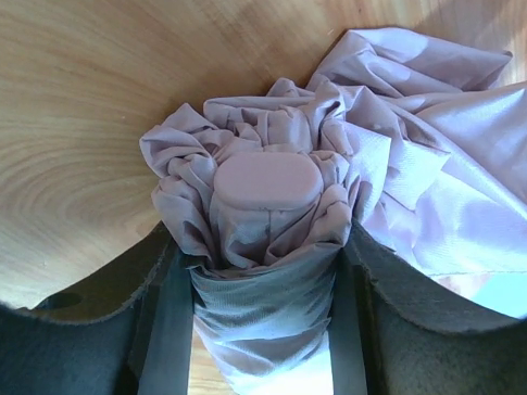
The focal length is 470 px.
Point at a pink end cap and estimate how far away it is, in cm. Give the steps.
Pixel: (270, 180)
Opposite edges: (214, 181), (320, 181)
Size in pixels = 320 − 214 = 106 px
Physical size ≈ 2.4 cm
Depth = focal length × physical size ÷ size in pixels = 470 × 2.4 ÷ 106 = 10.6 cm
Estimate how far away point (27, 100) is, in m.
0.101
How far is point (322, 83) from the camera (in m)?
0.145
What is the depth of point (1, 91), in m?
0.096
